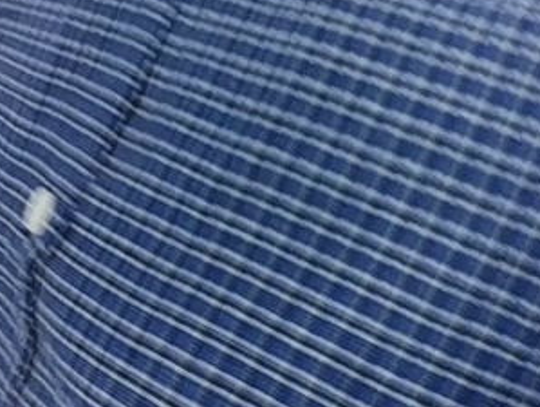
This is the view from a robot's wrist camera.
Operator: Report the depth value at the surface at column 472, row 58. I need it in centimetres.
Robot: 14.2
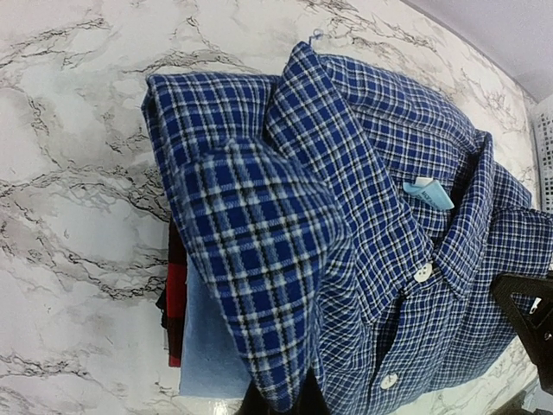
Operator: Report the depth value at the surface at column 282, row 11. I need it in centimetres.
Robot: 25.8
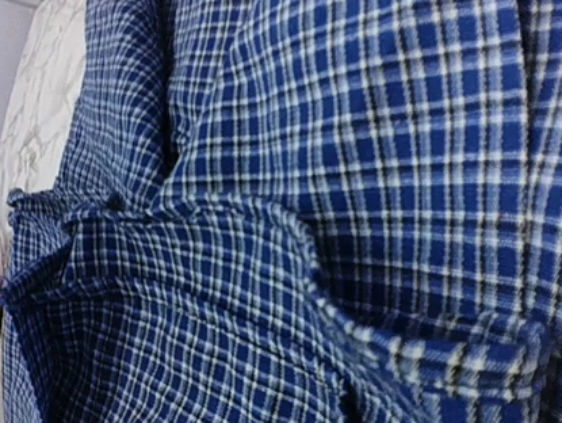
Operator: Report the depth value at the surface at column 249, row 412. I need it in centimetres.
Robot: 11.8
